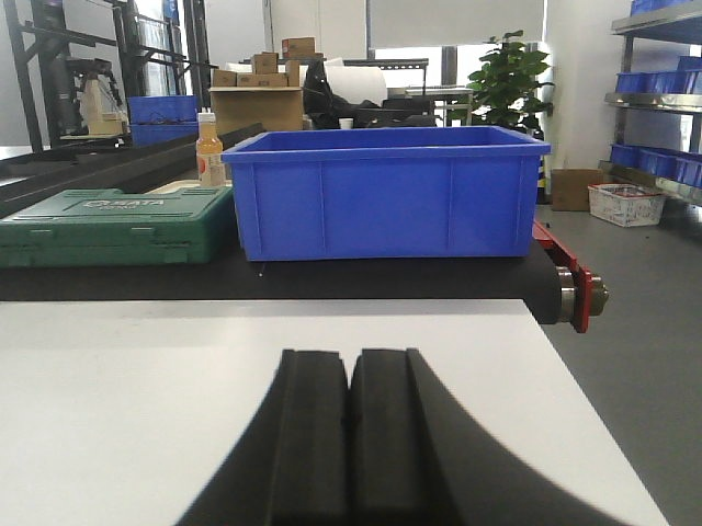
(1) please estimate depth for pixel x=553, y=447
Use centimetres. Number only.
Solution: 46.8
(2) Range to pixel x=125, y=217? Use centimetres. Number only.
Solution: 85.6
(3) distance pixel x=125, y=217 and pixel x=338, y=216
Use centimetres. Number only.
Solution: 33.6
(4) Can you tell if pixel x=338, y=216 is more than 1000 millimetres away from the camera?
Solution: no
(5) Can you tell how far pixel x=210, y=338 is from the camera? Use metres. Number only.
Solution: 0.696
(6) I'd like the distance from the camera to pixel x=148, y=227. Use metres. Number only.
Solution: 0.833
